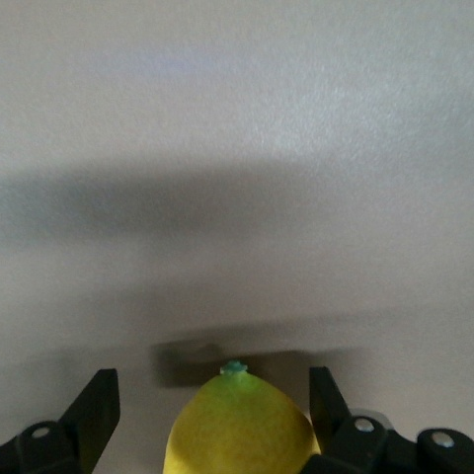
Question: From the jaws, how far left or right is the lemon at (239, 424)? Roughly is fine.
Answer: 1 centimetre to the right.

Question: Tell me the distance from the viewpoint to the lemon at (239, 424). Roughly is fine.
Answer: Approx. 13 centimetres.

